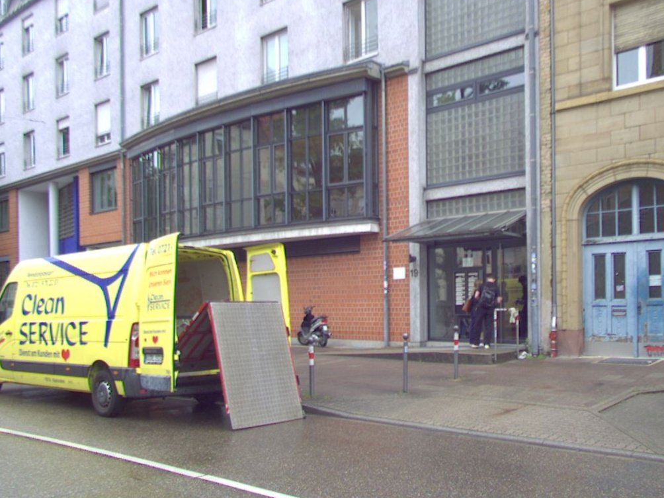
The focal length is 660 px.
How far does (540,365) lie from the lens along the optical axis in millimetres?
13260

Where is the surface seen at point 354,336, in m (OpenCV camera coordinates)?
(0.65, 2.40, 18.35)

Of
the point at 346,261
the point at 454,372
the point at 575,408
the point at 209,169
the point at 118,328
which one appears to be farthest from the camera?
the point at 209,169

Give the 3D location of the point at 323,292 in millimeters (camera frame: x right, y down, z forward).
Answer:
(-208, 1250, 19285)

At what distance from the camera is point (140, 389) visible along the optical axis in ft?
29.5

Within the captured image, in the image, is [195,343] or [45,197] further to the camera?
[45,197]

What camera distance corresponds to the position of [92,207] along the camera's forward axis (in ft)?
96.8

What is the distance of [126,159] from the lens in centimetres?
2748

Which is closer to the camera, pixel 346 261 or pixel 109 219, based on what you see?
pixel 346 261

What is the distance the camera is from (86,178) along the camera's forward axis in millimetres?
29602

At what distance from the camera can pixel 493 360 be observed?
13.0m

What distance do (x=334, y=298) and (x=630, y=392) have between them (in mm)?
10377

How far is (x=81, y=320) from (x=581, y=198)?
10.1m

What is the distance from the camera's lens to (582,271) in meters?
14.0

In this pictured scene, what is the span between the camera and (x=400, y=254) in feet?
56.9

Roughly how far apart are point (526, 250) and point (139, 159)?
15336 mm

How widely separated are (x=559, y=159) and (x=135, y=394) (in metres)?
10.1

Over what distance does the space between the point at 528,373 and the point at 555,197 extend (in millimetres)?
4312

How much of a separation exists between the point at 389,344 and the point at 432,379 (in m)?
5.56

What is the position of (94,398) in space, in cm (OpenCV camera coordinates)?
(-343, 213, 977)

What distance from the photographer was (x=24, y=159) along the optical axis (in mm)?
34500

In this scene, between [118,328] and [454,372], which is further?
[454,372]

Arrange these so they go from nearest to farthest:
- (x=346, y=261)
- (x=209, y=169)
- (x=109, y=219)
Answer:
(x=346, y=261), (x=209, y=169), (x=109, y=219)
